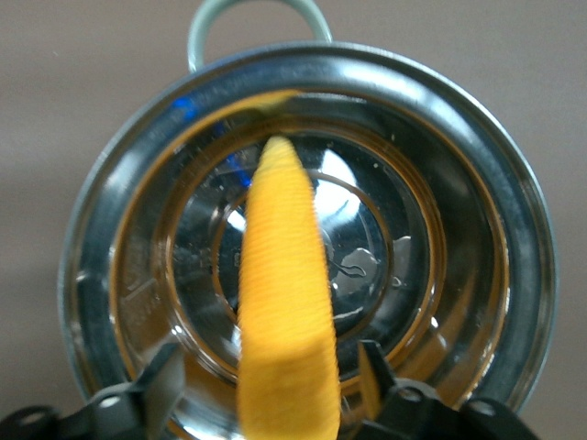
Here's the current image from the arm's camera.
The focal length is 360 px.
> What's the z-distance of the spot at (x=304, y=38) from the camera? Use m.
0.279 m
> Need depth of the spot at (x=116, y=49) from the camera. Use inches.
10.6 in
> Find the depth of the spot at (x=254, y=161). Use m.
0.226 m
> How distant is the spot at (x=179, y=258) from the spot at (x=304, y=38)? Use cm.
19.4 cm
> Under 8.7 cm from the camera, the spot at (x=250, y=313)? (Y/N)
N
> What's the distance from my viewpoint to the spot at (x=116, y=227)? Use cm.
16.0 cm
